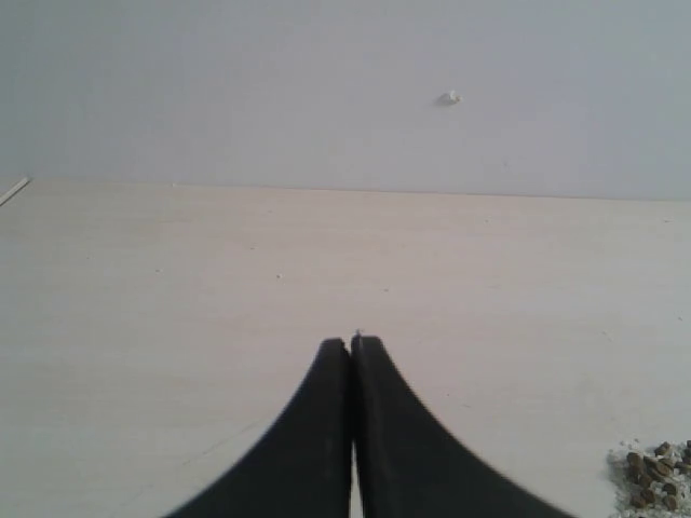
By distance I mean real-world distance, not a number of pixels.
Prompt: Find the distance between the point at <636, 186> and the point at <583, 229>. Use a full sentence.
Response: The real-world distance between the point at <636, 186> and the point at <583, 229> is approximately 0.13 metres.

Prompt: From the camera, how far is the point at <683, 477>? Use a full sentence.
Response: The camera is separated from the point at <683, 477> by 0.34 metres.

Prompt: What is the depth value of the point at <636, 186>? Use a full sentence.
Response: The point at <636, 186> is at a depth of 0.69 metres.

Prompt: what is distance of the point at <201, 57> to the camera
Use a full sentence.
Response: The point at <201, 57> has a depth from the camera of 0.61 metres.

